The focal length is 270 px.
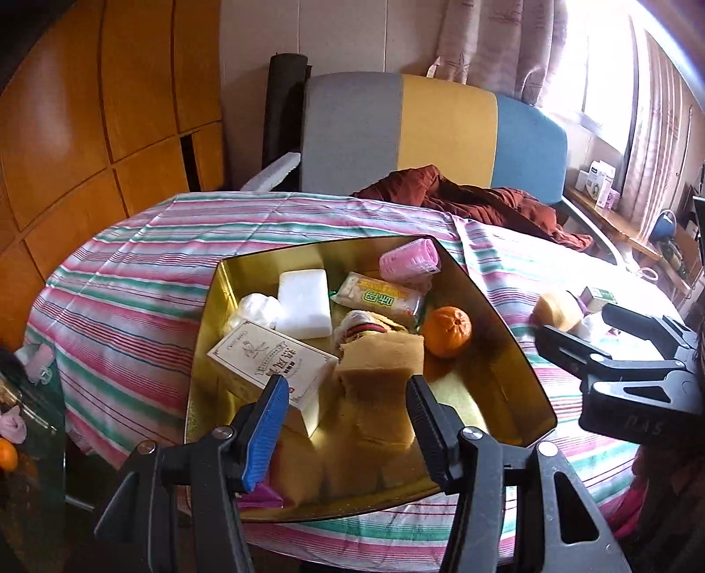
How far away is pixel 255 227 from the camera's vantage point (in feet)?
1.481

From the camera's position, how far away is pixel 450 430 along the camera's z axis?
78mm

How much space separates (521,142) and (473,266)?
0.850m

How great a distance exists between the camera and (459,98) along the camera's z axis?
2.370ft

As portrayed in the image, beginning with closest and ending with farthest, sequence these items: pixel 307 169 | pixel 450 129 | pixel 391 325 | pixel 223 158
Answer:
pixel 391 325 → pixel 450 129 → pixel 307 169 → pixel 223 158

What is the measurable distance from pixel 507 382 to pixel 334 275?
241mm

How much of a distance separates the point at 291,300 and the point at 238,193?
43.9cm

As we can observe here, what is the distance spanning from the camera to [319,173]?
97.1cm

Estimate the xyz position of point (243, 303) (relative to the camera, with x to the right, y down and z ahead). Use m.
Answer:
(-0.103, -0.005, 0.258)

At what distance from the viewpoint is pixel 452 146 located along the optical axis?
0.822m

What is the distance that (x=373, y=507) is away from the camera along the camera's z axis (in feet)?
0.525

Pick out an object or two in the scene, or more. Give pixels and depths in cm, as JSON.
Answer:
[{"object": "orange", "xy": [448, 331], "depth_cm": 23.7}, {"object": "pink hair roller", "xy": [410, 259], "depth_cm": 28.9}, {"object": "tan sponge", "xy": [379, 356], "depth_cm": 16.6}, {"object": "yellow sponge", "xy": [556, 310], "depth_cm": 26.6}, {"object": "cream printed box", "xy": [272, 361], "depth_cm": 19.3}, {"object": "gold tray", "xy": [506, 352], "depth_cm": 22.1}]

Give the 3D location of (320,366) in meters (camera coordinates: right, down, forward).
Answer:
(-0.019, 0.041, 0.190)

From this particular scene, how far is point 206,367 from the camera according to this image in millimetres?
212

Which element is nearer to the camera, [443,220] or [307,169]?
[443,220]

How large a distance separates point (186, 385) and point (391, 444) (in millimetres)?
202

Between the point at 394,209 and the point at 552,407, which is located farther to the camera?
the point at 394,209

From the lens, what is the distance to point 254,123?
1.074 m
